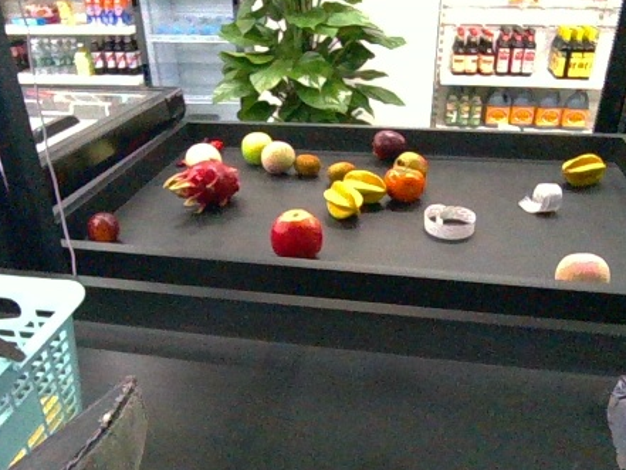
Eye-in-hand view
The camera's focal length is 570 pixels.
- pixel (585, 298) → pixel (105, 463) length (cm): 83.4
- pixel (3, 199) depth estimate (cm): 87.0
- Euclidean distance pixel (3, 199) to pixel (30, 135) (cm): 10.7
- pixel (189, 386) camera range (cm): 72.9
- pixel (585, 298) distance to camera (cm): 79.9
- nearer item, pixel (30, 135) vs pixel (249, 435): pixel (249, 435)
